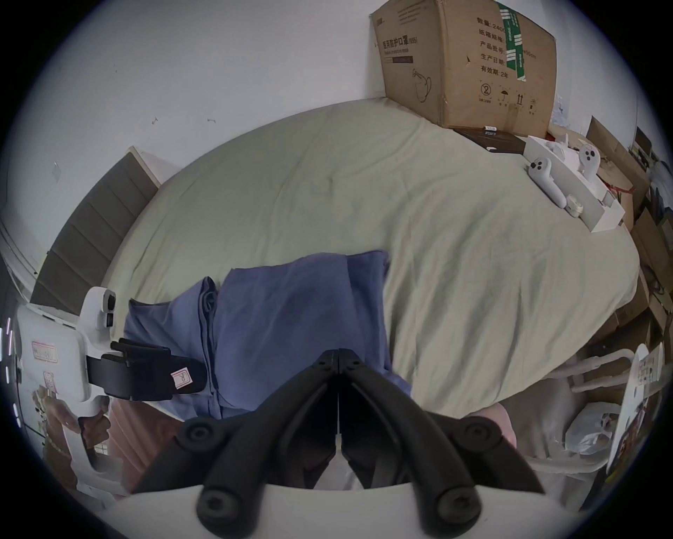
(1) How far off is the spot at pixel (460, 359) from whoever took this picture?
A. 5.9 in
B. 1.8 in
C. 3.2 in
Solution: A. 5.9 in
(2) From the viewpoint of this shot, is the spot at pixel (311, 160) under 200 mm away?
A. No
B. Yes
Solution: A. No
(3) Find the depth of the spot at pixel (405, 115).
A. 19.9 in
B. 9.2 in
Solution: A. 19.9 in
